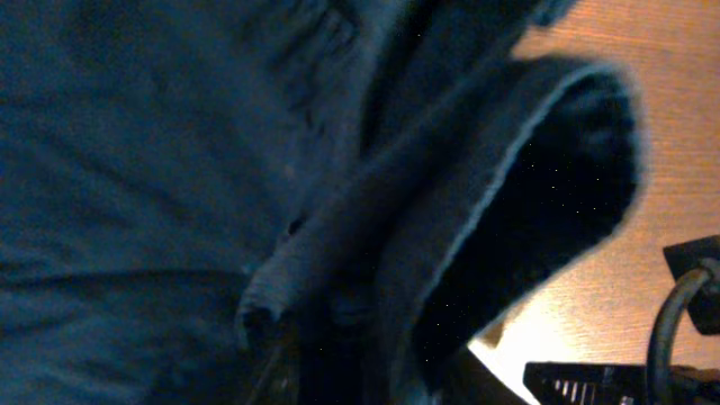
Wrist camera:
Operator: Compute the left/right, up/down and forward/back components of the move to the cloth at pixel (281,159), in the hand frame. Tell me briefly.
Robot: 4.5 centimetres left, 0.3 centimetres up and 12.8 centimetres forward, gripper frame.
